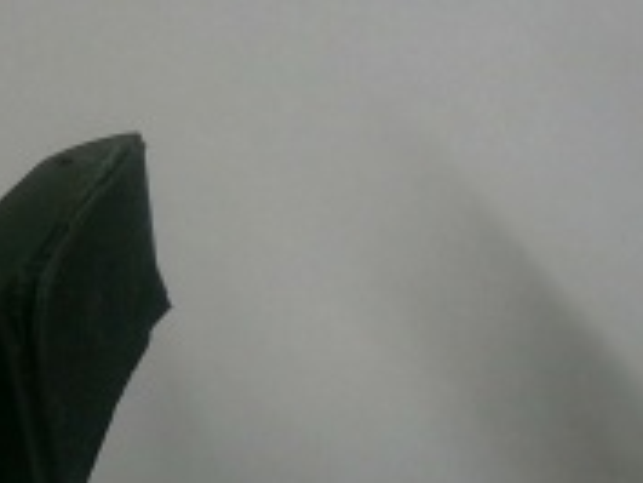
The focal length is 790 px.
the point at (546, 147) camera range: 6.3 in
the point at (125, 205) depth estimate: 3.7 in
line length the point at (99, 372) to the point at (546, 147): 4.2 in
